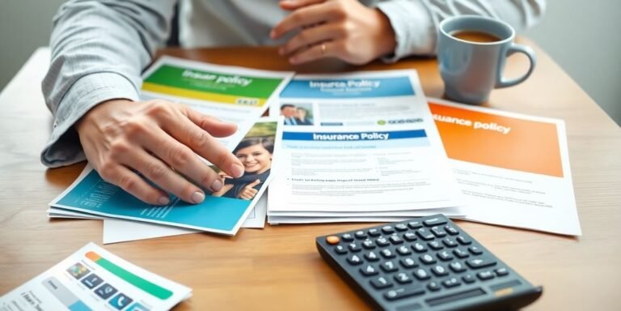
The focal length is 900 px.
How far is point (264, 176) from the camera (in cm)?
99.3
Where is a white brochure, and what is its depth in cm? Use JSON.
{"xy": [358, 146], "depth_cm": 105.4}
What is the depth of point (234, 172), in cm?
98.4
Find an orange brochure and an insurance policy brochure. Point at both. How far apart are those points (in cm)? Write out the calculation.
Orange brochure: pixel (509, 167), depth ≈ 102.5 cm
Insurance policy brochure: pixel (179, 210), depth ≈ 95.4 cm
Gap across the image ≈ 36.7 cm
Depth gap = 102.5 − 95.4 = 7.1 cm
Straight-line distance = √(gap across the image² + depth gap²) = √(36.7² + 7.1²) = 37.4 cm
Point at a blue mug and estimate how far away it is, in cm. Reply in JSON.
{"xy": [477, 57], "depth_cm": 113.8}
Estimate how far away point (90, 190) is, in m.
0.992
